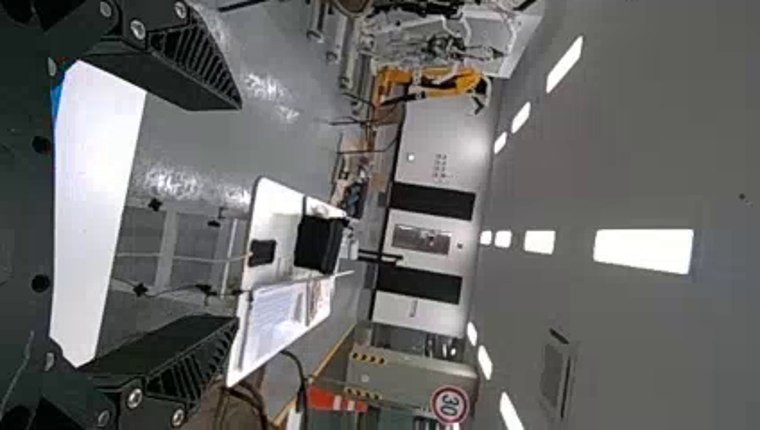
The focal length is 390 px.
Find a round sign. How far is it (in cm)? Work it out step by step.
Position in the image: (450, 402)
Edge pixels: (432, 405), (468, 405)
Apparent span = 468 - 432 = 36 px
Physical span ≈ 41.7 cm
Distance = focal length · physical span / apparent span = 390 · 41.7 / 36 = 451.8 cm
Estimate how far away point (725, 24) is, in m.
2.279
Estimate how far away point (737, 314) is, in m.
1.836
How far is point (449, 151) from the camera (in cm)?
986.5
